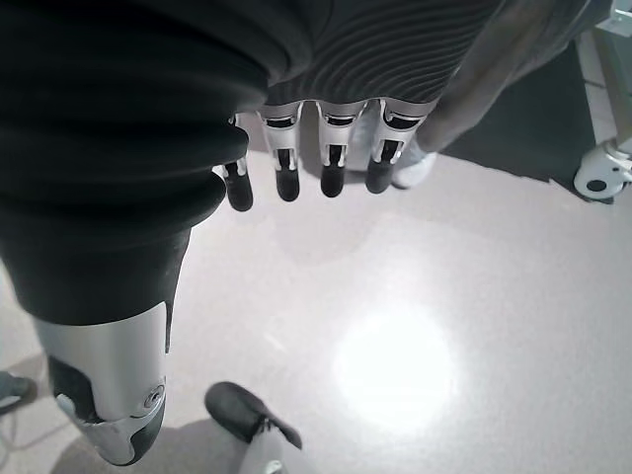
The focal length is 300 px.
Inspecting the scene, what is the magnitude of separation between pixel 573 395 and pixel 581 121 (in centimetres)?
89.1

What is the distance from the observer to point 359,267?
66.9 cm

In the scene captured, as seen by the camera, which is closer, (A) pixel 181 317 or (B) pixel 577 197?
(A) pixel 181 317

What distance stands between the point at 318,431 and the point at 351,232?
1.317 ft

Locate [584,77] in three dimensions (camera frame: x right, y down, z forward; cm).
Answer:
(102.5, -62.1, 110.2)

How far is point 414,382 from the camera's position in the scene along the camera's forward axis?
59.7 centimetres

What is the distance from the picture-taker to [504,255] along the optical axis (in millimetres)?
724

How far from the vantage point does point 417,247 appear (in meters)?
0.698

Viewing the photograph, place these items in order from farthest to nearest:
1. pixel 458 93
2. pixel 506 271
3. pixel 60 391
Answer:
pixel 506 271 > pixel 458 93 > pixel 60 391

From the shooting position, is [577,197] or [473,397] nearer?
[473,397]

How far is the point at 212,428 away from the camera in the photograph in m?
0.551

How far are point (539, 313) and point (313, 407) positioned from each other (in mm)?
547

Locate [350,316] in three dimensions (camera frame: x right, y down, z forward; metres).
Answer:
(0.082, 0.156, 0.632)

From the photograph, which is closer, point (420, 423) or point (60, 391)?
point (60, 391)

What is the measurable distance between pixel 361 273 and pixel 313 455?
13.91 inches

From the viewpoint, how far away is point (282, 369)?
0.590 m

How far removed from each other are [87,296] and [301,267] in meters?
0.613

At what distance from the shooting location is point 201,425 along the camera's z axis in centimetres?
55.1

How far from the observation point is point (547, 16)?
319 millimetres

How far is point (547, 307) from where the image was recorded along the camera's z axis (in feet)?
2.266

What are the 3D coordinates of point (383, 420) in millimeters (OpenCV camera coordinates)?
(138, 335, 570)

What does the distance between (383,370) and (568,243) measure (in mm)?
604

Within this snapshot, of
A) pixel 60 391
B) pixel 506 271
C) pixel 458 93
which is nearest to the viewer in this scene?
pixel 60 391
